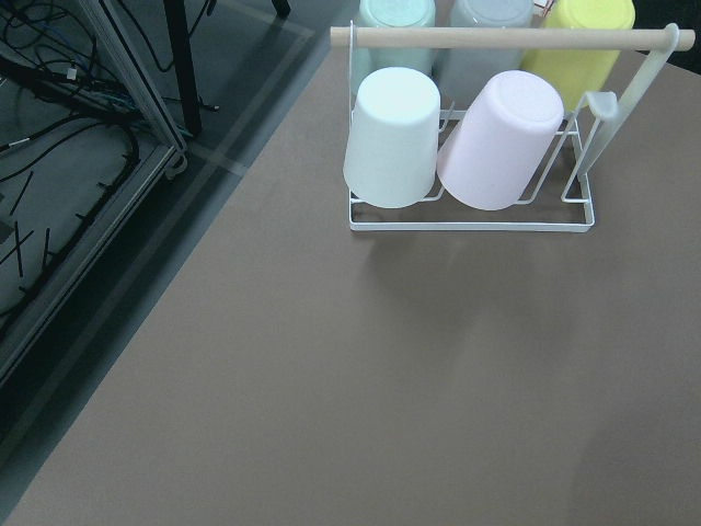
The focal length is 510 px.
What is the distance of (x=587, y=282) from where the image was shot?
0.465 m

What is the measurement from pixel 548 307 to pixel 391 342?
0.474ft

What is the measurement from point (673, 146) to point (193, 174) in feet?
4.221

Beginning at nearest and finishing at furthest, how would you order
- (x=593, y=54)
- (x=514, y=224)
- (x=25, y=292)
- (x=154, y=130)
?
(x=593, y=54)
(x=514, y=224)
(x=25, y=292)
(x=154, y=130)

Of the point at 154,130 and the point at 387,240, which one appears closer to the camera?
the point at 387,240

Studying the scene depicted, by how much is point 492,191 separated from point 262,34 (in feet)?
5.185

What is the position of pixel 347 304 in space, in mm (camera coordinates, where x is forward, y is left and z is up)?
(460, 3, -34)

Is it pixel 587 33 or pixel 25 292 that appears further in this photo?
pixel 25 292

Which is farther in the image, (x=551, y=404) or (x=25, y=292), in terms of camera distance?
(x=25, y=292)

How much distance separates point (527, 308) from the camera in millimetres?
456

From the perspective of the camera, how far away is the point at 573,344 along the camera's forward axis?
1.455 ft

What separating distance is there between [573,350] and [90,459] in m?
0.414

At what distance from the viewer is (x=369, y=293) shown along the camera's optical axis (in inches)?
18.26

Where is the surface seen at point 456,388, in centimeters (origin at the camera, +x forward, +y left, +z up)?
(43.1, -8.9, -10.4)

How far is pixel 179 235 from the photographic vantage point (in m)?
1.439

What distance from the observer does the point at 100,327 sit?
4.393 ft

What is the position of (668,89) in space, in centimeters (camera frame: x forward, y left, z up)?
(54.4, -34.1, 19.0)

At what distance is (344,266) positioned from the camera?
1.553 ft

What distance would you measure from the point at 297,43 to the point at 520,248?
1.473m

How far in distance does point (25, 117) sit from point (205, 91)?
1.685 feet

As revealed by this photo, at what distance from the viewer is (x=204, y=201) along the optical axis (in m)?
1.481

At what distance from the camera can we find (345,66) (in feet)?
1.833

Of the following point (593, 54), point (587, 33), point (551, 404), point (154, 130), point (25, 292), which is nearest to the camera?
point (587, 33)
